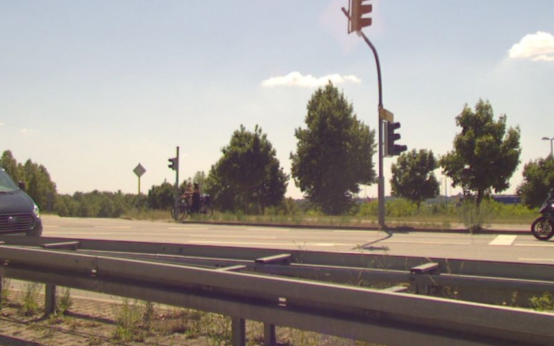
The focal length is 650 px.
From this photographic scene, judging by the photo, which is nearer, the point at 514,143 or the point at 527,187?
the point at 514,143

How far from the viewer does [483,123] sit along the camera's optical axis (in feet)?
130

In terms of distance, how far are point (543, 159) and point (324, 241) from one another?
34564 millimetres

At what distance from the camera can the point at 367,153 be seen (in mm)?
38289

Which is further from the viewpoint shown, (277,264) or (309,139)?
(309,139)

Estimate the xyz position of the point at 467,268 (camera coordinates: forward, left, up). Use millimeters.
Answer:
(10759, -3146, -1523)

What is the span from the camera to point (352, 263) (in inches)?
459

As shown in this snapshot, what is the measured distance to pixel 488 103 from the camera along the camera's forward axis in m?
39.8

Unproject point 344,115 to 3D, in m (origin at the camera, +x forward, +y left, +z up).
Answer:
(39.29, -4.12, 3.41)

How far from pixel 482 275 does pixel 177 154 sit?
2154cm

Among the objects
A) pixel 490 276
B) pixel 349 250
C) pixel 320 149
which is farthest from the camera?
pixel 320 149

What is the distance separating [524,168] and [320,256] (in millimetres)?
38547

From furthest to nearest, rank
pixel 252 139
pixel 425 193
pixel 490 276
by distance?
pixel 252 139, pixel 425 193, pixel 490 276

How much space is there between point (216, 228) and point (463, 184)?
2338 cm

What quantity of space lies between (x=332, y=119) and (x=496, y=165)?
32.9 feet

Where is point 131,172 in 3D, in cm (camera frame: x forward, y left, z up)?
(3889, 872, 4)

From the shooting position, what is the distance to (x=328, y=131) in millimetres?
38205

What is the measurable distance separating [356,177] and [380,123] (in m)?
16.3

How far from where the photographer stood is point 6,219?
12.4 meters

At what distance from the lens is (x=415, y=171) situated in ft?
177

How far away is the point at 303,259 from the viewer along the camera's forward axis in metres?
12.1

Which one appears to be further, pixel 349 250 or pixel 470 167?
pixel 470 167

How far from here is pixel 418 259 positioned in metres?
12.4
